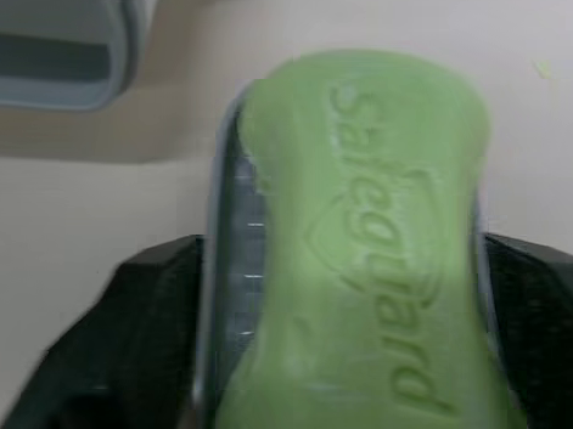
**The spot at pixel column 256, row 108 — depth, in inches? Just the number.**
3.4

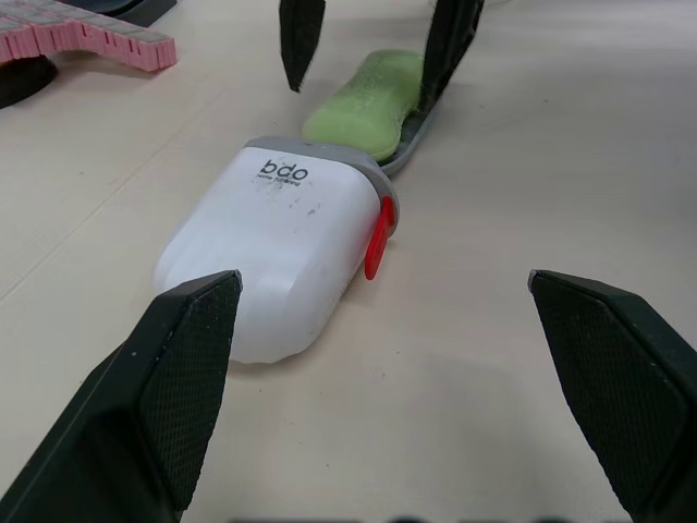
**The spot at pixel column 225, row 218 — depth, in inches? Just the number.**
6.0

